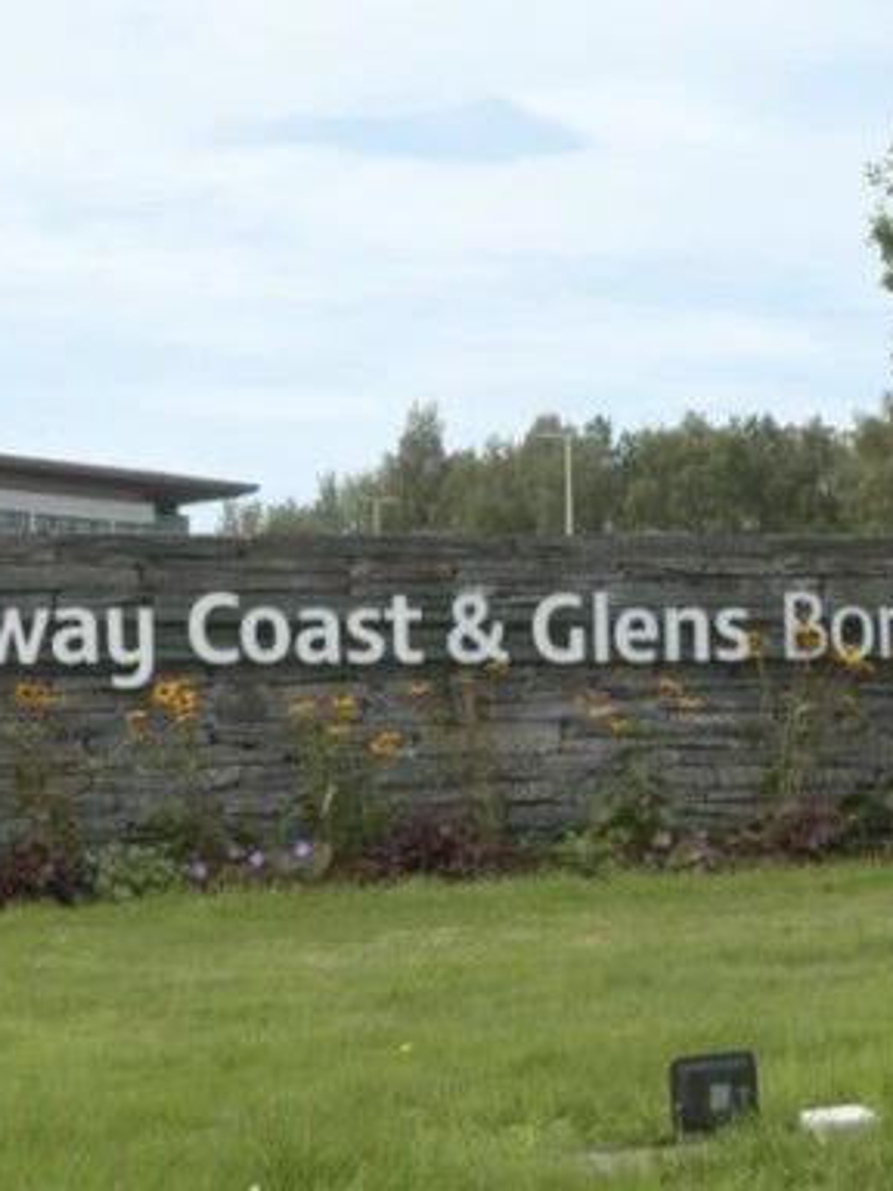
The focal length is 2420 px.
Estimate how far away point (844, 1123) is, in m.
5.512
